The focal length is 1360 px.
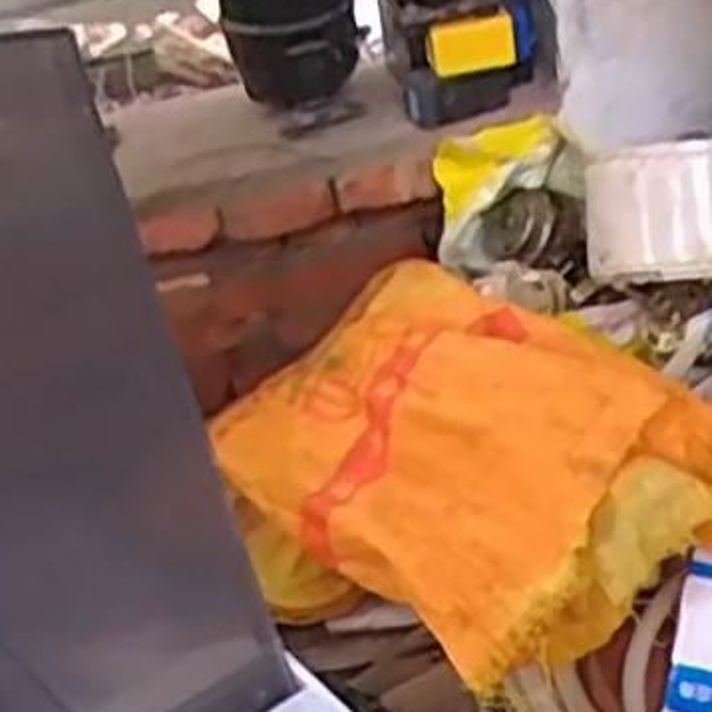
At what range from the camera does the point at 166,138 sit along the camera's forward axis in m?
1.353

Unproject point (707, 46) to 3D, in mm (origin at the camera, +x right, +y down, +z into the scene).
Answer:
(354, -310, 1370)

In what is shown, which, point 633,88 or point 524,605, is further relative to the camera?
point 633,88

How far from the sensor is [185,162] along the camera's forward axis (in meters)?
1.343

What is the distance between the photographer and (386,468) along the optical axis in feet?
4.034

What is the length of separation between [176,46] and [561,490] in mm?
1574

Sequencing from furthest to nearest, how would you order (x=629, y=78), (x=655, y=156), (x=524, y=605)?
(x=629, y=78)
(x=655, y=156)
(x=524, y=605)

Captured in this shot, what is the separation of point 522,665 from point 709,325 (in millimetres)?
368

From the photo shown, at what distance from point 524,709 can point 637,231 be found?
45.2cm

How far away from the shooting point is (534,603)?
1088 mm

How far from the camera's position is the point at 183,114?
1391mm

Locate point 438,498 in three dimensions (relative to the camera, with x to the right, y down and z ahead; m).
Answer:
(0.071, 0.122, 1.151)

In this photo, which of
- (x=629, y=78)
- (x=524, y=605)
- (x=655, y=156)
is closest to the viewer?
(x=524, y=605)

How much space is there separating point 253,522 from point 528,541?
382 mm

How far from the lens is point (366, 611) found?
1356mm

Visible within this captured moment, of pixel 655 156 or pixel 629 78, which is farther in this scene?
pixel 629 78

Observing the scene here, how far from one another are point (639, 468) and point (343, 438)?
291mm

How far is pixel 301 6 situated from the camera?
1385 mm

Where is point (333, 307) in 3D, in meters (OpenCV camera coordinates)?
(-0.024, -0.053, 1.527)

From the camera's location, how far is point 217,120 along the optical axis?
1.371 meters

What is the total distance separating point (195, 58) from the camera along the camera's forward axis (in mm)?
2392

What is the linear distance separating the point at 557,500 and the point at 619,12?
53.0 cm
